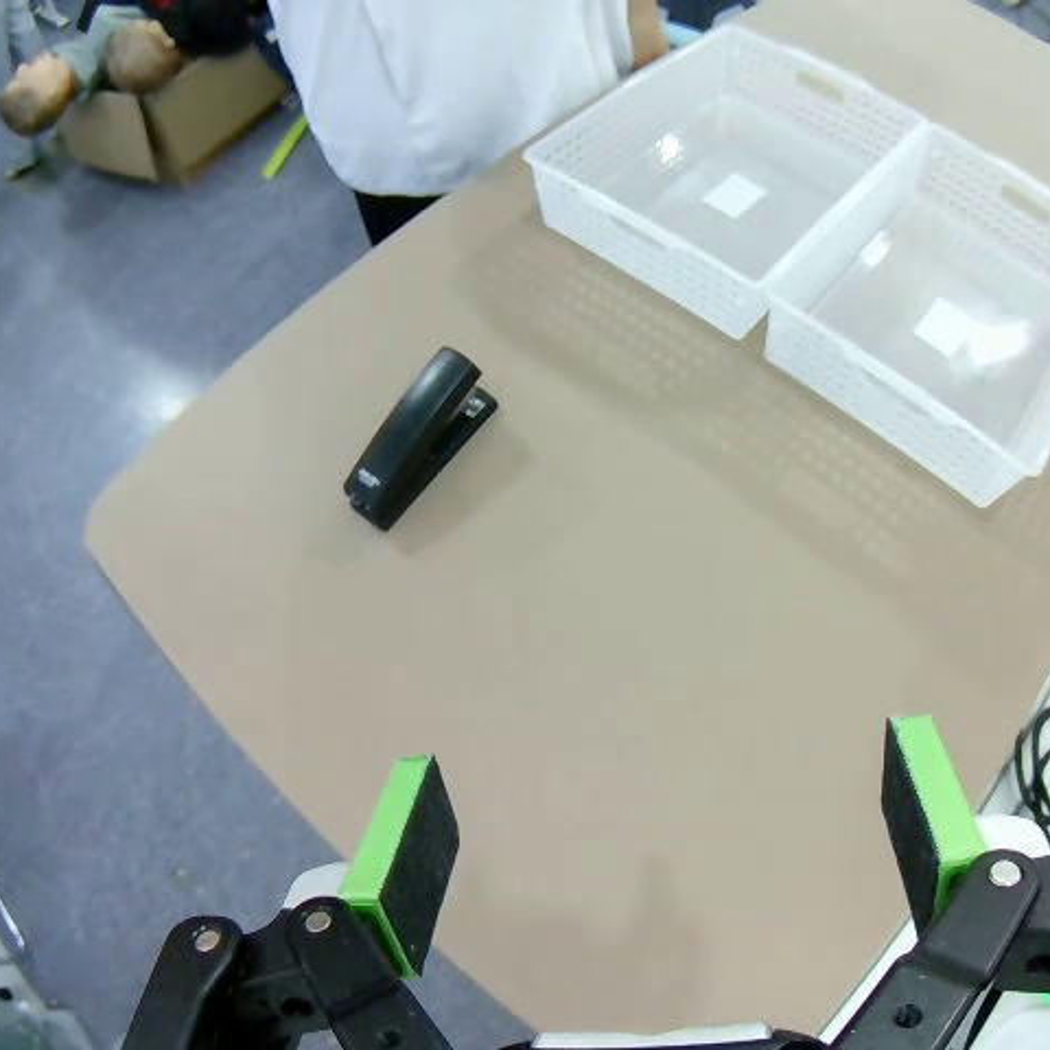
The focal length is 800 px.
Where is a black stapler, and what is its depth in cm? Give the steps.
Location: (442, 405)
Edge pixels: (354, 505), (477, 369)
Size in pixels = √((477 - 354)² + (505 - 369)²) = 183 px
Actual size ≈ 11.6 cm
Distance = focal length × actual size / size in pixels = 800 × 11.6 / 183 = 50.7 cm
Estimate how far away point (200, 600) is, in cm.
48.8
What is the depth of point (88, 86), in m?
1.585
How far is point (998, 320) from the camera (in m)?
0.579
